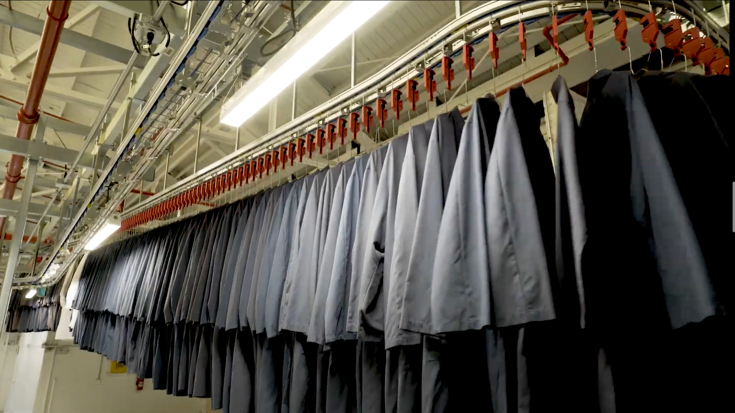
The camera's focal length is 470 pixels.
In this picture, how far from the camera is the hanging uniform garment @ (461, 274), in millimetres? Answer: 1214 mm
